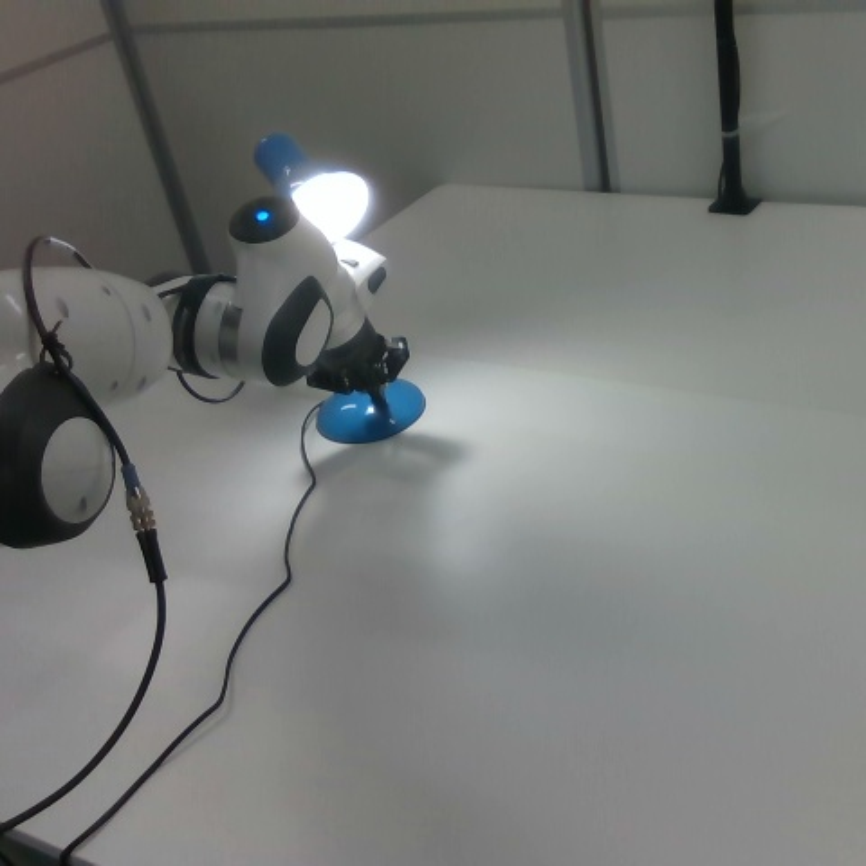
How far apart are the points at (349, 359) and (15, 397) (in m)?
0.56
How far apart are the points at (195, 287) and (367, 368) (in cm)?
25.7
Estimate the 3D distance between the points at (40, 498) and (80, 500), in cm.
2.6
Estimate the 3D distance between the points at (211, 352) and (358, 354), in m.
0.20
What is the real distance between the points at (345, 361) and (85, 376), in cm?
45.6
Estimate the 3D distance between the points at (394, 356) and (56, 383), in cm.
60.0
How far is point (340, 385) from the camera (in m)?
1.32
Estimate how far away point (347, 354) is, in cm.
122.8
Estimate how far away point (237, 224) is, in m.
1.06
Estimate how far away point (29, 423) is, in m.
0.68
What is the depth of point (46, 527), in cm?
69.2
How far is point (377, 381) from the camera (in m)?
1.33
